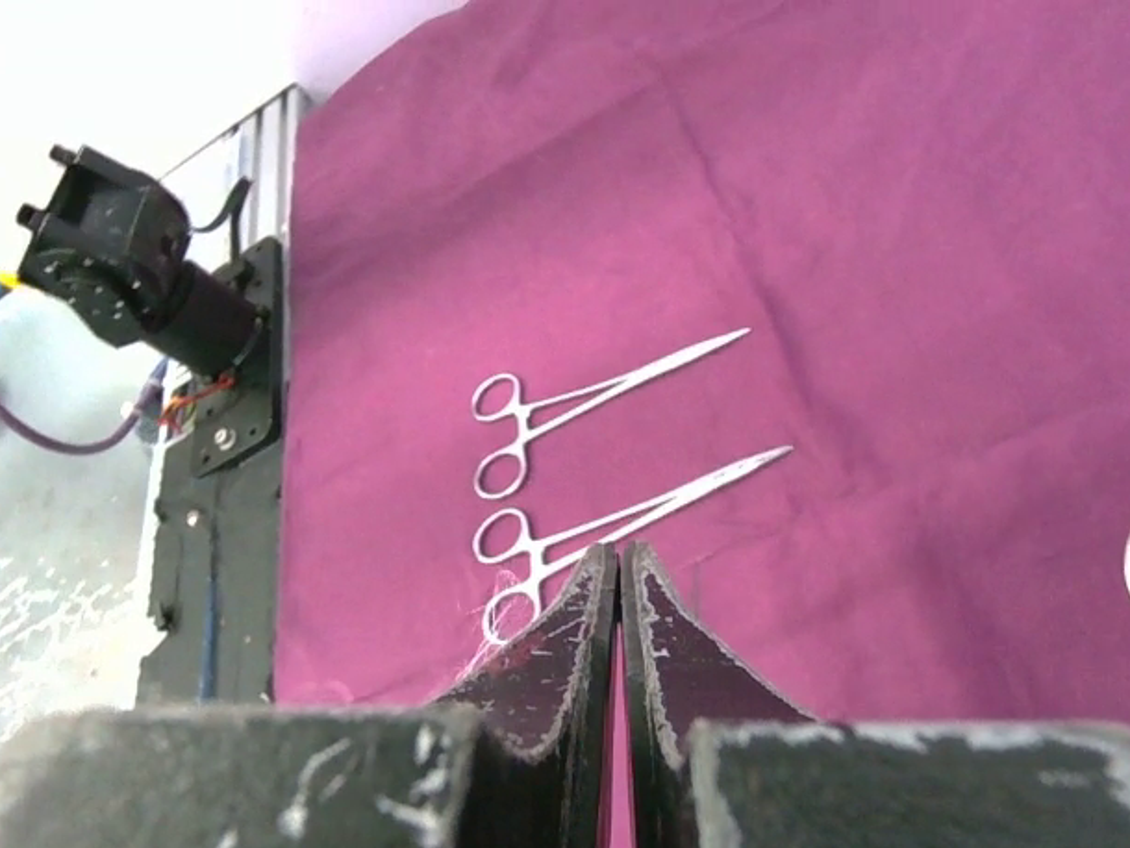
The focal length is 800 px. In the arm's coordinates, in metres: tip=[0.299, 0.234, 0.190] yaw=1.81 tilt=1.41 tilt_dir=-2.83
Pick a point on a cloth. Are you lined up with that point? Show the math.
Cloth: pixel (1049, 213)
Spot straight below the gripper: (827, 728)
Error right in the image: about 0.120 m
Error up in the image: about 0.198 m
Image right, in the arm's axes = (cos(yaw), sin(yaw)) = (cos(1.81), sin(1.81)) = (-0.237, 0.972)
Image up, in the arm's axes = (-sin(yaw), cos(yaw)) = (-0.972, -0.237)
Move = error right * image right + error up * image up = 0.120 * (-0.237, 0.972) + 0.198 * (-0.972, -0.237) = (-0.221, 0.070) m
New position = tip + move = (0.299, 0.234) + (-0.221, 0.070) = (0.078, 0.304) m
Distance to move = sqrt((-0.221)^2 + 0.070^2) = 0.232 m
Lined up (within 0.02 m)? 0.232 >= 0.02, so no
